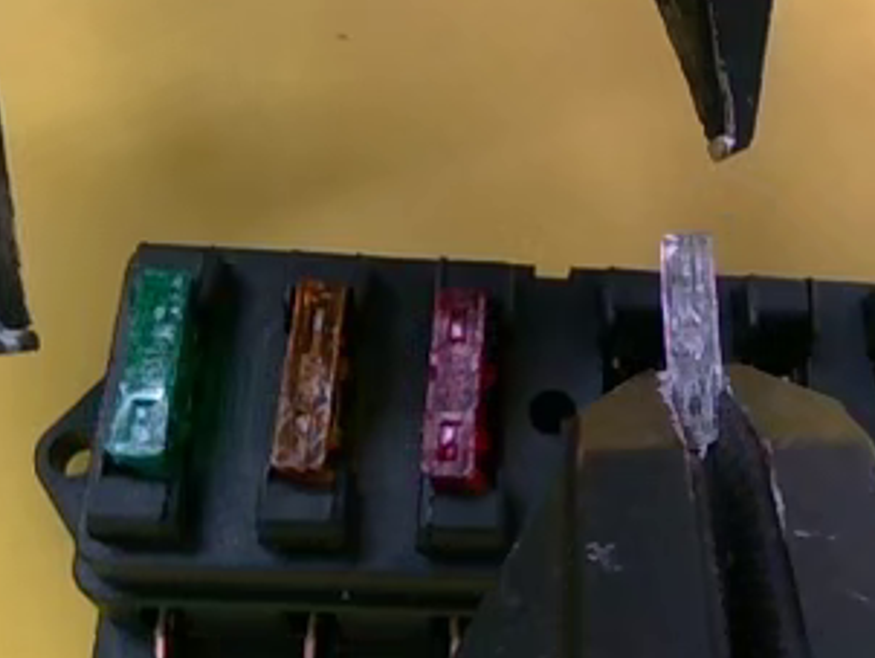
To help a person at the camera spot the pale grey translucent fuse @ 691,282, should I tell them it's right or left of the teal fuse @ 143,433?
Right
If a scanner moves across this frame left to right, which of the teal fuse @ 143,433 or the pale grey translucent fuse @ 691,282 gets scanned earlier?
The teal fuse
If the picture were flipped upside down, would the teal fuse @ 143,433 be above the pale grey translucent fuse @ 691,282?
Yes
